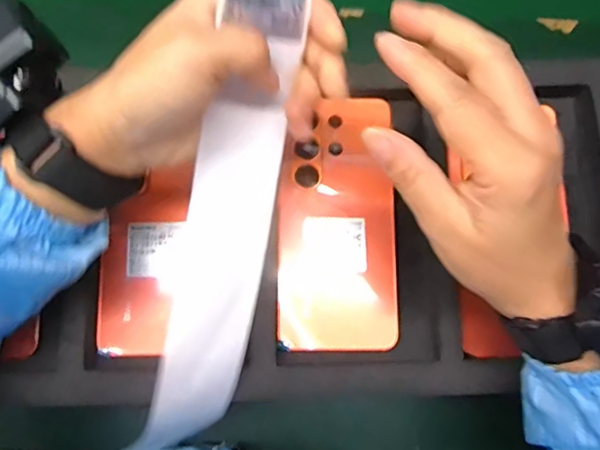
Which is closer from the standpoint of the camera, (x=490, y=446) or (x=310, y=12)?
(x=310, y=12)

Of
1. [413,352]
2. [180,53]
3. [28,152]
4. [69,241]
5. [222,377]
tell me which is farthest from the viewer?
[413,352]

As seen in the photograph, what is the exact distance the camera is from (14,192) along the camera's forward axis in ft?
0.746

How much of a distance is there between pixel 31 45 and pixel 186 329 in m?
0.154

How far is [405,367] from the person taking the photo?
0.316 metres

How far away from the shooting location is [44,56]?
0.221 metres

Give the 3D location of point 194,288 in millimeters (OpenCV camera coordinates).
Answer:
(-58, 34, 271)

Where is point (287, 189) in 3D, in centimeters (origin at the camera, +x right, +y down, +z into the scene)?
(-0.8, -2.4, 33.5)

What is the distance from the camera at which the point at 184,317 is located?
0.887 ft

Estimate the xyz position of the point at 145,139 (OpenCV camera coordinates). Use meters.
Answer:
(-0.071, -0.039, 0.230)

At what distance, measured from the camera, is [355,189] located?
337mm

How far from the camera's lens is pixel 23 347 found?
1.013 feet

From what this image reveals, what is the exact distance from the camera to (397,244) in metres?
0.328

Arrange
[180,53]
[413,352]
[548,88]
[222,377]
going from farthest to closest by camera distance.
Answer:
[548,88]
[413,352]
[222,377]
[180,53]

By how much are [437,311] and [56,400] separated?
241 millimetres

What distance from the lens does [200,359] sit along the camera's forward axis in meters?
0.276

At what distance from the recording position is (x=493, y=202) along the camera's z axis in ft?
0.644

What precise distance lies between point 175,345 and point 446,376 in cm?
16.6

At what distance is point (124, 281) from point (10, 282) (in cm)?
9.5

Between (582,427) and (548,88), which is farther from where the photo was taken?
(548,88)

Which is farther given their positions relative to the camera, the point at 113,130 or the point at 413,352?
the point at 413,352

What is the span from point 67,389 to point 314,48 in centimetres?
24.4

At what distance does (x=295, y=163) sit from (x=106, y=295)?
15.1cm
